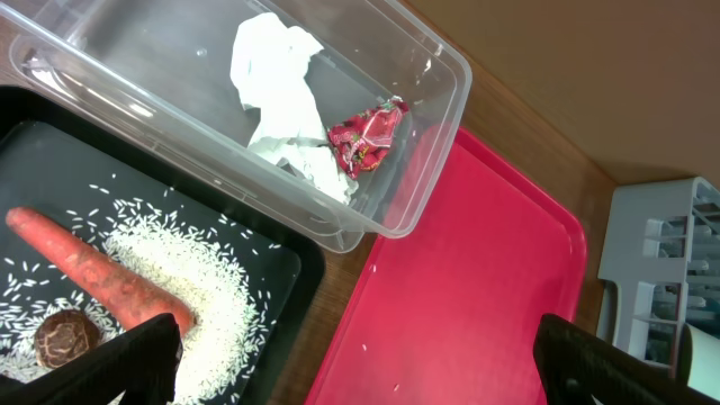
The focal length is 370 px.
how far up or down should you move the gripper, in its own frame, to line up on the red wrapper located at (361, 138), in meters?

down by 0.030 meters

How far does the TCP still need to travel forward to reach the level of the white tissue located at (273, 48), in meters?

about 0.282 meters

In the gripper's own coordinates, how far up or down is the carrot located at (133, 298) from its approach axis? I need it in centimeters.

down by 10.2 centimeters

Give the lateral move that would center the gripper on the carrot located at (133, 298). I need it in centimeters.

left by 16.1 centimeters

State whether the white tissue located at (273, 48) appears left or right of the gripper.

left

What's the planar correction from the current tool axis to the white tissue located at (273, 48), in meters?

left by 0.078 meters / up by 0.053 meters

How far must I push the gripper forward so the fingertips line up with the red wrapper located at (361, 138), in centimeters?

about 28.3 centimeters

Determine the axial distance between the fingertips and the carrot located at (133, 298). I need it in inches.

about 5.1 inches

